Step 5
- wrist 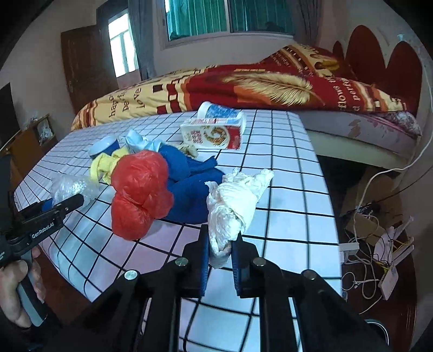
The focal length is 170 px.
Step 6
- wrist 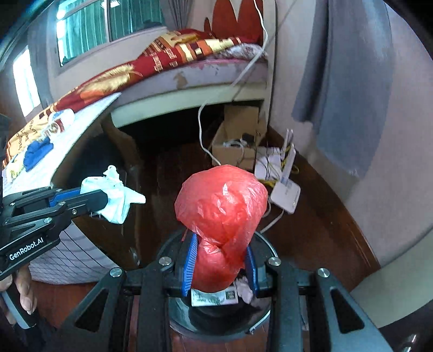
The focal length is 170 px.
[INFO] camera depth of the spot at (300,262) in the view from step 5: 13 centimetres
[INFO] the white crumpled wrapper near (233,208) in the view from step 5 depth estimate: 11 centimetres
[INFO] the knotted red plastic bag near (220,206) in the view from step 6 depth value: 10 centimetres
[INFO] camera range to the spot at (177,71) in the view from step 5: 149 centimetres
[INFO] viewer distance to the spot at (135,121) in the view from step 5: 52 centimetres
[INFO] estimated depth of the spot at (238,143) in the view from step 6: 84 centimetres
